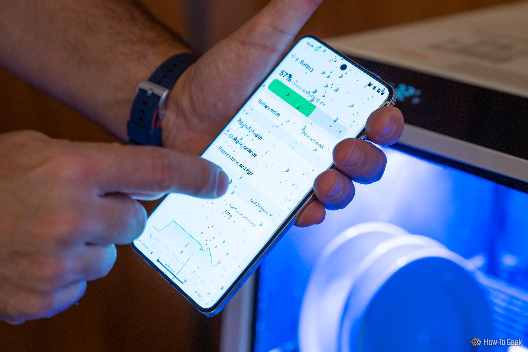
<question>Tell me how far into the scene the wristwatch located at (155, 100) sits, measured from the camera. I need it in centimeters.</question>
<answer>33.0 cm</answer>
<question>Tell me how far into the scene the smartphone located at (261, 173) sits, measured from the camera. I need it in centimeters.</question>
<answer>27.4 cm</answer>
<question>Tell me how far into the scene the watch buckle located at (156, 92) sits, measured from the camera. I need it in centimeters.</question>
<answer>33.1 cm</answer>
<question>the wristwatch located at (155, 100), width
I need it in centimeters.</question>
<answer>2.0 cm</answer>
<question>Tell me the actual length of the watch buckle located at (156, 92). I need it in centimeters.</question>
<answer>2.6 cm</answer>
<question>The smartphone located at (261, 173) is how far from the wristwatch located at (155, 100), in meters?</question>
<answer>0.100 m</answer>
